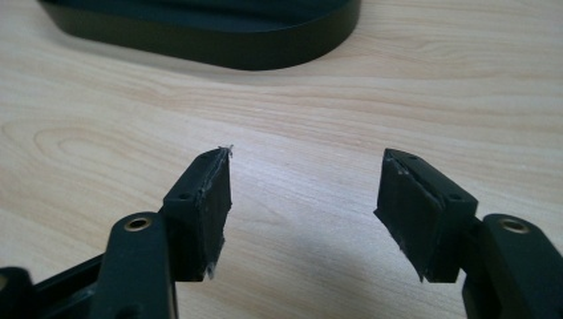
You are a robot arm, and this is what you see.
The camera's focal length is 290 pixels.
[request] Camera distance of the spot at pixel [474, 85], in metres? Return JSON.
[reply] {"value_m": 0.179}
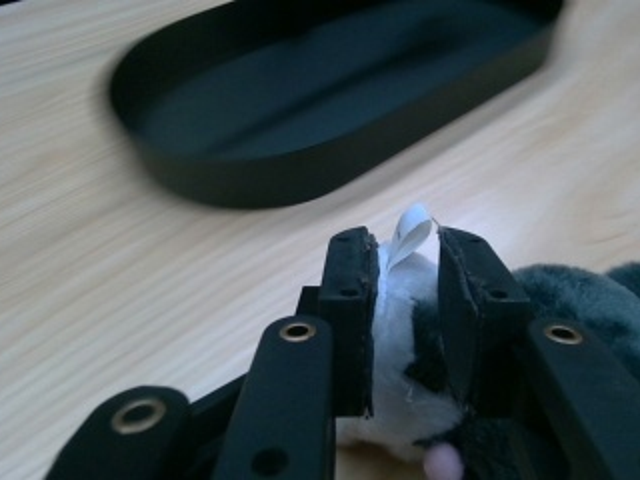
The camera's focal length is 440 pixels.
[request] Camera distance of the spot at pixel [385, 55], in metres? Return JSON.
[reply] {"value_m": 0.284}
